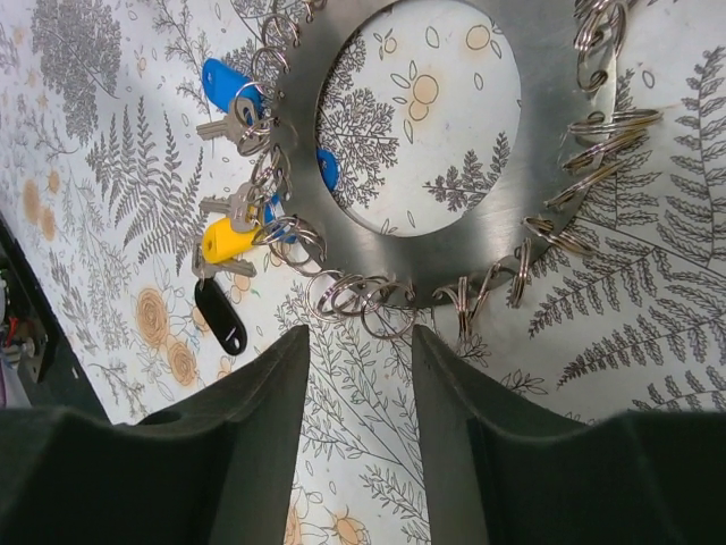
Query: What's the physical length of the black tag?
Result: 0.047 m
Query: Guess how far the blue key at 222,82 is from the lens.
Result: 0.220 m
